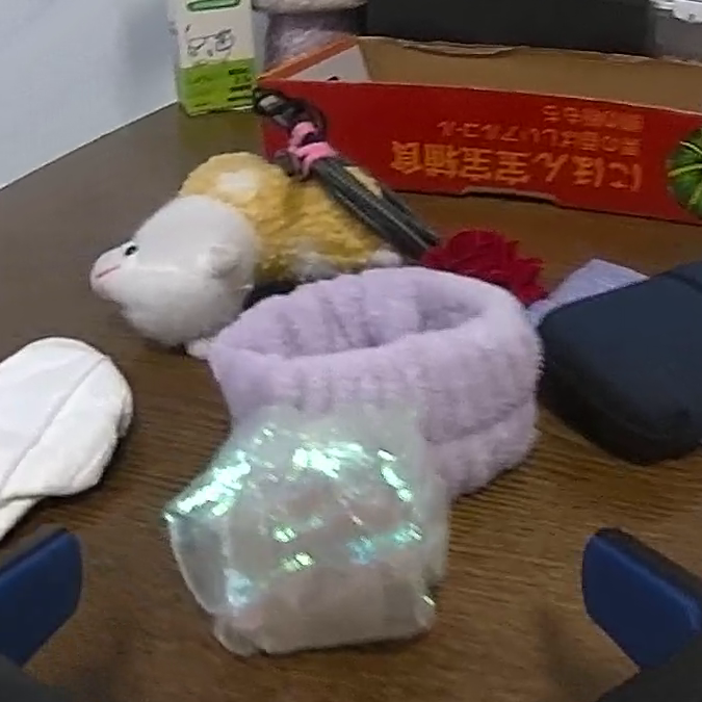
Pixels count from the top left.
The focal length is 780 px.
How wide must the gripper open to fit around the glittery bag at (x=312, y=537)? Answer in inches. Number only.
2.4
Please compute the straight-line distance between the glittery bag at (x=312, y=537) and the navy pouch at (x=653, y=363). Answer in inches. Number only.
5.5
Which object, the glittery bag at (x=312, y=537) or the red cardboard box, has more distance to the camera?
red cardboard box
